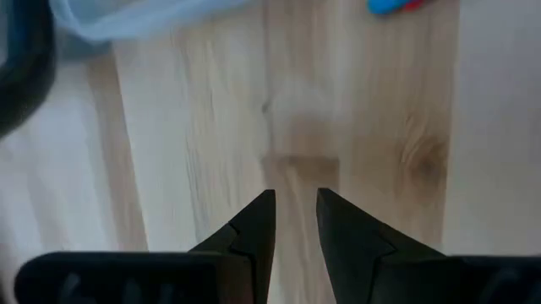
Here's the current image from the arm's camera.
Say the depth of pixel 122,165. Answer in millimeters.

183 mm.

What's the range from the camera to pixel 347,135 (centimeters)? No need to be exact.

12 cm.

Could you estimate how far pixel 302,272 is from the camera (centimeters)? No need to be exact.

15 cm.

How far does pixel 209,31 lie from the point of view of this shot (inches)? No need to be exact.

5 in.

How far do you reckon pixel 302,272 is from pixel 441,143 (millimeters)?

95 mm.

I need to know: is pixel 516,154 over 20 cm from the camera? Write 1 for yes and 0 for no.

0

